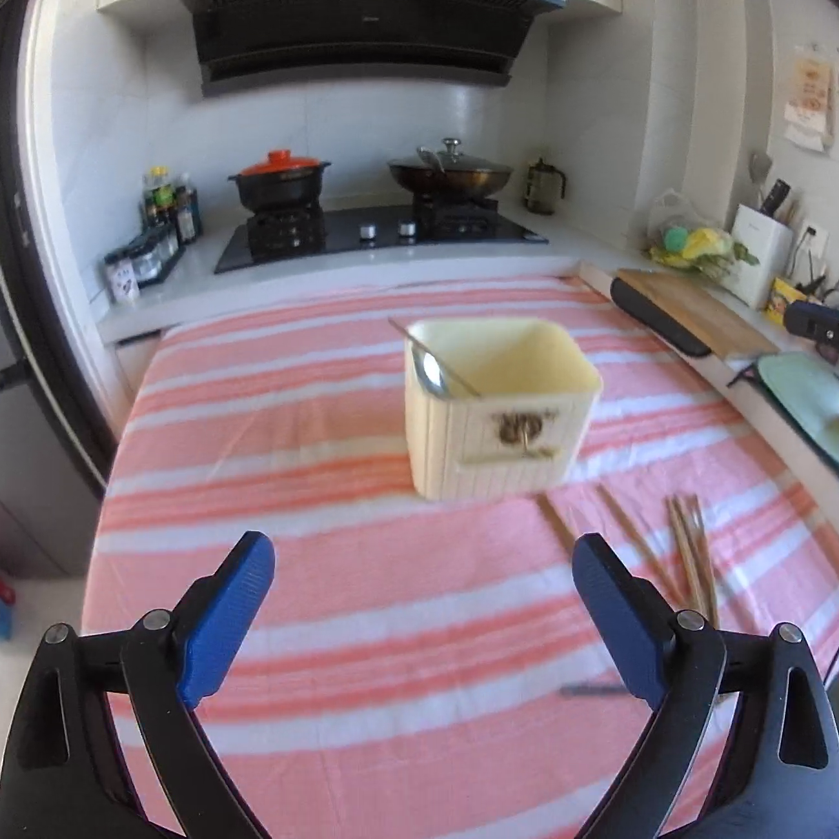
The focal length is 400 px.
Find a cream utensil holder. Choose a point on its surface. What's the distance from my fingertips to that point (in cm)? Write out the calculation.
Where the fingertips would meet: at (419, 531), depth ≈ 13.1 cm
Cream utensil holder: at (515, 438), depth ≈ 31.8 cm
Ahead = object depth − fingertip depth = 31.8 − 13.1 = 18.7 cm
Right of the fingertips ≈ 7.8 cm
Down from the fingertips ≈ -2.6 cm
Distance = √(ahead² + right² + down²) = √(18.7² + 7.8² + (-2.6)²) = 20.4 cm
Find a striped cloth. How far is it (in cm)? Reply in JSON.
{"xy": [390, 697], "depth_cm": 23.7}
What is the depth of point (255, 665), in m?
0.247
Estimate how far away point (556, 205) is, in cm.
109.9
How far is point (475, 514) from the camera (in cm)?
36.0
